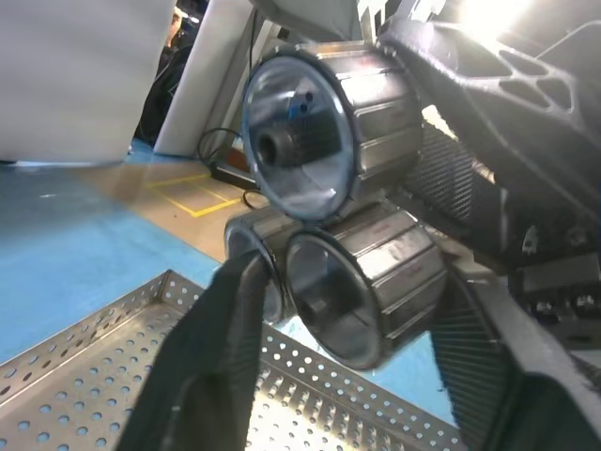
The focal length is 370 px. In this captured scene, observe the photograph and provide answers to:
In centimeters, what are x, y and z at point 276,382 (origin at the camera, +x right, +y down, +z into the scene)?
(-2.4, 15.4, 36.7)

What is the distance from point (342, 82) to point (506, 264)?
7.6 cm

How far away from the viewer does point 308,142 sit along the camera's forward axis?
0.080 meters

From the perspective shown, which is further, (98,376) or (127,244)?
(127,244)

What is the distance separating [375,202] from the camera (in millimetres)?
86

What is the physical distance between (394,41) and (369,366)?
69mm

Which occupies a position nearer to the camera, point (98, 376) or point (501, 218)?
point (501, 218)

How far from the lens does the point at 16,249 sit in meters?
0.370

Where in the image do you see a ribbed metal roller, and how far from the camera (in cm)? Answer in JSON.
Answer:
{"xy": [362, 286], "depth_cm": 7.4}

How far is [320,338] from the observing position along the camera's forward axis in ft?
0.303

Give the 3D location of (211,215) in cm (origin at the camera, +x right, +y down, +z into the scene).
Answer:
(-17.0, -2.5, 70.6)

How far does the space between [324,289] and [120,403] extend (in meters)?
0.256

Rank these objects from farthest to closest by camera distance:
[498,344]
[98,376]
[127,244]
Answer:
[127,244]
[98,376]
[498,344]

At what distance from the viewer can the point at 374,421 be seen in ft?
1.232

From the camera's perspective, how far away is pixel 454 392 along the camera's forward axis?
7.6cm

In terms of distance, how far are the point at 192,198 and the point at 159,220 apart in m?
0.158

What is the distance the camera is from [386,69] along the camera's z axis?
0.073 m

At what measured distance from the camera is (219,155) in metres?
0.995
